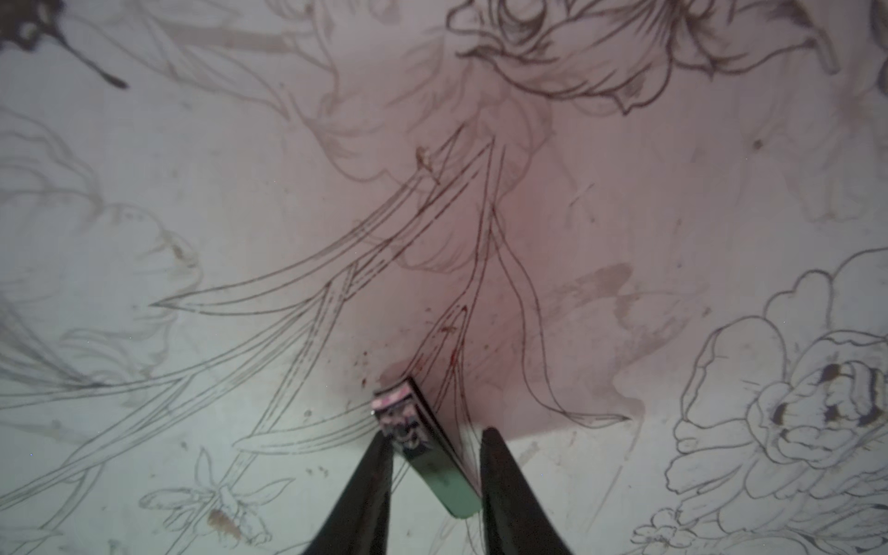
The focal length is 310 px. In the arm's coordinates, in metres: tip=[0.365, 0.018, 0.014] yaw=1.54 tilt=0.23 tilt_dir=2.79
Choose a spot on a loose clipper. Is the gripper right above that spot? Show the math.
Loose clipper: pixel (432, 464)
Where the gripper would land: (439, 449)
Offset right in the picture: about -0.002 m
Offset up in the picture: about 0.001 m
Picture right, in the arm's axes = (cos(yaw), sin(yaw)) = (cos(1.54), sin(1.54)) = (0.031, 1.000)
Picture up, in the arm's axes = (-sin(yaw), cos(yaw)) = (-1.000, 0.031)
Move = offset right * picture right + offset up * picture up = -0.002 * (0.031, 1.000) + 0.001 * (-1.000, 0.031) = (-0.001, -0.002) m
New position = tip + move = (0.365, 0.018) + (-0.001, -0.002) = (0.364, 0.016) m
Length of the move = sqrt((-0.001)^2 + (-0.002)^2) = 0.002 m
Lined up (within 0.02 m)? 0.002 < 0.02, so yes
